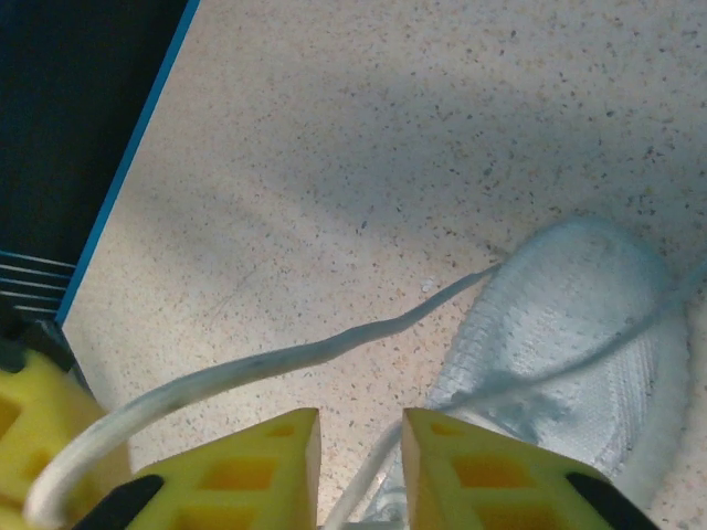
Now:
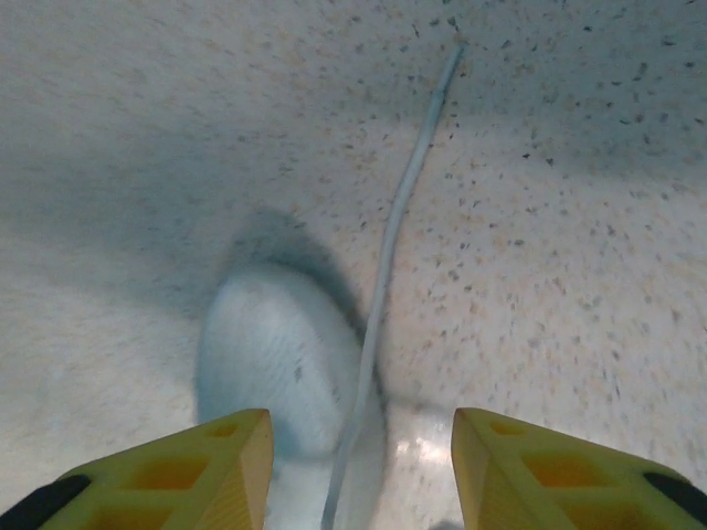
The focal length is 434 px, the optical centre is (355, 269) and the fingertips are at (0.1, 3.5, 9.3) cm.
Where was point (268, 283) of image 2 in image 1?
[621, 241]
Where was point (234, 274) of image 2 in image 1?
[576, 220]
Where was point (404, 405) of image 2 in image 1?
out of view
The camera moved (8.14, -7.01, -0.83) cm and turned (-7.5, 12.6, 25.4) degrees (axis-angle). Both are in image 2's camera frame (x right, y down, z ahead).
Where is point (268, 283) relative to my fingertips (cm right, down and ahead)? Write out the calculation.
Same point in image 1: (621, 241)
Lens distortion: small
With the camera's turn undone = (621, 241) rotated by (7.5, -12.6, -25.4) degrees = (466, 105)
Parallax in x = 466 - 268 = 198 px
Pixels from centre = 466 - 355 = 111 px
Depth = (focal length × move right - pixels from centre × move ahead) / parallax = (434 × 8.14 - 111 × (-0.83)) / 198 = (3532.76 - (-92.13)) / 198 = 3624.89 / 198 = 18.3 cm
Right of the camera = (x - centre x) × depth / focal length = (268 - 355) × 18.3 / 434 = -3.7 cm
Down from the camera = (y - centre y) × depth / focal length = (283 - 269) × 18.3 / 434 = 0.6 cm
Offset = (right, down, depth) - fingertips = (-3.7, 0.6, 18.3) - (0.1, 3.5, 9.3) = (-3.8, -2.9, 9.0) cm
Between the fingers? no
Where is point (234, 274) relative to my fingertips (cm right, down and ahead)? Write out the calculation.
Same point in image 1: (576, 220)
Lens distortion: small
With the camera's turn undone = (576, 220) rotated by (7.5, -12.6, -25.4) degrees = (423, 101)
Parallax in x = 423 - 234 = 189 px
Pixels from centre = 423 - 355 = 68 px
Depth = (focal length × move right - pixels from centre × move ahead) / parallax = (434 × 8.14 - 68 × (-0.83)) / 189 = (3532.76 - (-56.44)) / 189 = 3589.2 / 189 = 19.0 cm
Right of the camera = (x - centre x) × depth / focal length = (234 - 355) × 19.0 / 434 = -5.3 cm
Down from the camera = (y - centre y) × depth / focal length = (274 - 269) × 19.0 / 434 = 0.2 cm
Offset = (right, down, depth) - fingertips = (-5.3, 0.2, 19.0) - (0.1, 3.5, 9.3) = (-5.4, -3.3, 9.7) cm
Between the fingers? no
